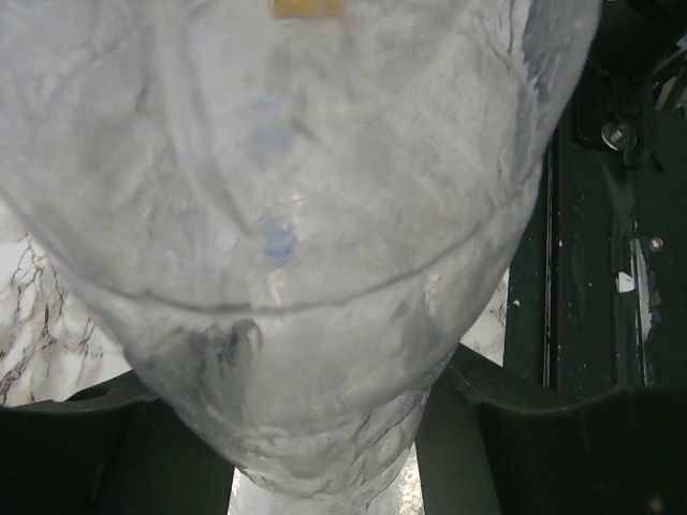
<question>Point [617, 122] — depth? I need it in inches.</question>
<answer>14.2</answer>
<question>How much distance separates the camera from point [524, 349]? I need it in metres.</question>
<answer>0.299</answer>
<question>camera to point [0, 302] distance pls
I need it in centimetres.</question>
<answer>27.0</answer>
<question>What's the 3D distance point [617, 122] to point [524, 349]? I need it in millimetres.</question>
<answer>222</answer>
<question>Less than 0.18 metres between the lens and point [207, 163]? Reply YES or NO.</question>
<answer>NO.</answer>
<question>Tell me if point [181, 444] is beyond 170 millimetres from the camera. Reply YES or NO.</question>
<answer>NO.</answer>
